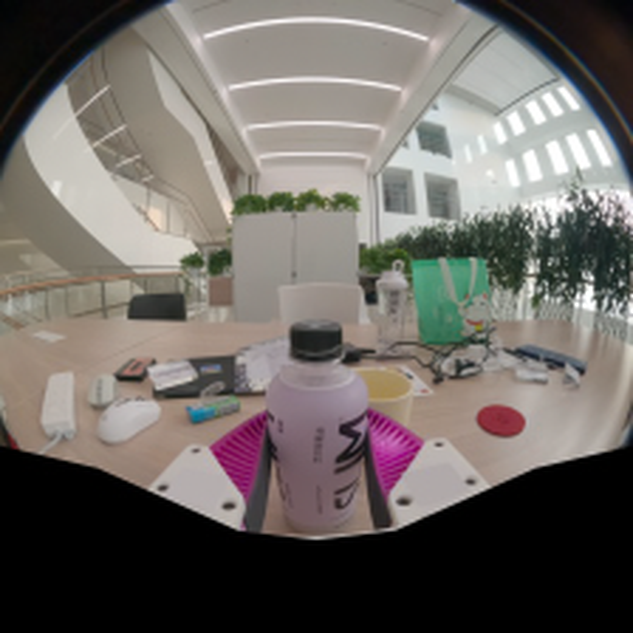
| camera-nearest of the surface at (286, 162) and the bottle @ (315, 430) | the bottle @ (315, 430) |
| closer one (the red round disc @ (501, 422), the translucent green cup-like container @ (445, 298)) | the red round disc |
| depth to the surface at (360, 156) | 6.61 m |
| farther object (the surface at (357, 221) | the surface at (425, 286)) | the surface at (357, 221) |
